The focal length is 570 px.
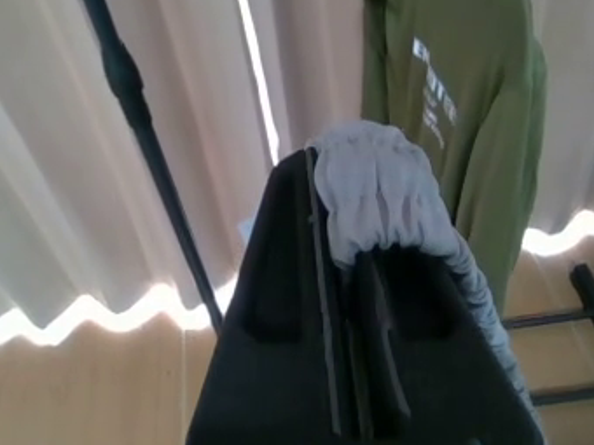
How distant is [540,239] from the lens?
1200mm

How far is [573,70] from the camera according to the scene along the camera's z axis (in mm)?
852

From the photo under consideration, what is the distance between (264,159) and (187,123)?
0.480ft

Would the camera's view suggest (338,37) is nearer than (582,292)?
Yes

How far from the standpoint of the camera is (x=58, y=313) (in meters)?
1.231

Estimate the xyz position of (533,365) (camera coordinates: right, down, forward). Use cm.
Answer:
(45.5, 27.3, 110.7)

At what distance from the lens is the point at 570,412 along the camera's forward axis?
1.046m

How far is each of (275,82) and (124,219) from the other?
0.401 m

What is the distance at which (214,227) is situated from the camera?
1.039m

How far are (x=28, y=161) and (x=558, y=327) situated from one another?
3.343 feet

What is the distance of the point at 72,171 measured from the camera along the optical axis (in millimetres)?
903

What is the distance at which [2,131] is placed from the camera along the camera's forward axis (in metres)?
0.816

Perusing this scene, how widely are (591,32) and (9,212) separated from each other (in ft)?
3.142

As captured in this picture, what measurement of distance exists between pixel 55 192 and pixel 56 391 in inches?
20.32

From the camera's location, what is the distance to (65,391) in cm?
121.8

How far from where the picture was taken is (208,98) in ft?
2.660

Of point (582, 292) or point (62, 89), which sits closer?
point (62, 89)

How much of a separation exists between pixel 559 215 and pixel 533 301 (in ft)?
0.620

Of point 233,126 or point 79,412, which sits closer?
point 233,126

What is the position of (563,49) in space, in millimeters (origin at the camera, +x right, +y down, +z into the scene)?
(391, -255, 822)

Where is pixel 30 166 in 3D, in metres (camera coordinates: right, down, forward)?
(-0.418, -0.089, 0.877)
